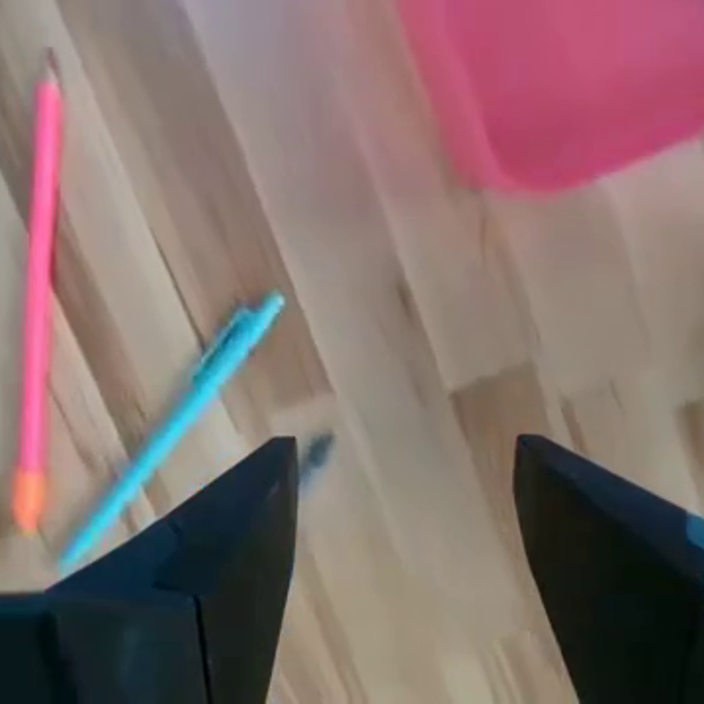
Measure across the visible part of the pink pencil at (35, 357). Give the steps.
Real size ≈ 18.9 cm
Endpoints: (28, 533), (49, 54)
Apparent size = √((49 − 28)² + (533 − 54)²) = 479 px
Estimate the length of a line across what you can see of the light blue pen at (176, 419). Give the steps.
Real size ≈ 14.7 cm
Endpoints: (62, 570), (274, 292)
Apparent size = √((274 − 62)² + (570 − 292)²) = 350 px
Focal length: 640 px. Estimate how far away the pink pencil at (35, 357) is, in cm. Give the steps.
Depth = focal length × real size ÷ apparent size = 640 × 18.9 ÷ 479 = 25.3 cm
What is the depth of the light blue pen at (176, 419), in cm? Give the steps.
Depth = focal length × real size ÷ apparent size = 640 × 14.7 ÷ 350 = 26.9 cm
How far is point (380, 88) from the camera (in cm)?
25.0
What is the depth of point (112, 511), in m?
0.260
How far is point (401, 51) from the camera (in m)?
0.249
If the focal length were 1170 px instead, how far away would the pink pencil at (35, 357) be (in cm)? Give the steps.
Depth = focal length × real size ÷ apparent size = 1170 × 18.9 ÷ 479 = 46.2 cm
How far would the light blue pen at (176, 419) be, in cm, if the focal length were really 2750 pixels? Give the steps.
Depth = focal length × real size ÷ apparent size = 2750 × 14.7 ÷ 350 = 115.5 cm
